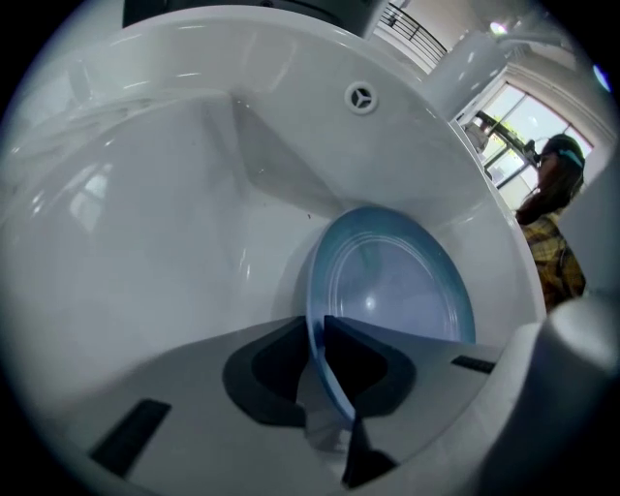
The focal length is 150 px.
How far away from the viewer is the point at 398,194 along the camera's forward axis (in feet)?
0.511

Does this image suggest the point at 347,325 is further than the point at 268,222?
No

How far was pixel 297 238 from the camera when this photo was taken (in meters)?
0.141

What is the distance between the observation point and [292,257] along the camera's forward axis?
0.134m

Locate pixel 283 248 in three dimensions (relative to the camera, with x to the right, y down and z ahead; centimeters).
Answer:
(-2.7, 0.2, 13.1)

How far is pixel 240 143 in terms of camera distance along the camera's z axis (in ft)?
0.321

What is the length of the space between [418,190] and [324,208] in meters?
0.123

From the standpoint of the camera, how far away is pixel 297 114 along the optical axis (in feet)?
0.300

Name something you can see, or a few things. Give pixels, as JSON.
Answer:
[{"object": "plate", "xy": [398, 290]}]

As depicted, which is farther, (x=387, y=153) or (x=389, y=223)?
(x=389, y=223)

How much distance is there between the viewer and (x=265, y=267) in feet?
0.387

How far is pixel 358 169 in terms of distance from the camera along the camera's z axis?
0.434 feet

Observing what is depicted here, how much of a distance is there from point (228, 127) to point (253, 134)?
24mm

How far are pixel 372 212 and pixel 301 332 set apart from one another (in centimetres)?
13.5

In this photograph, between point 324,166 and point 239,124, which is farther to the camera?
point 324,166

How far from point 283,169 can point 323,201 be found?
0.054 meters

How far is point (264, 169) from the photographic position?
0.122 metres

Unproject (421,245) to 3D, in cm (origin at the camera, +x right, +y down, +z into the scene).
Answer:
(14.1, 0.0, 16.4)
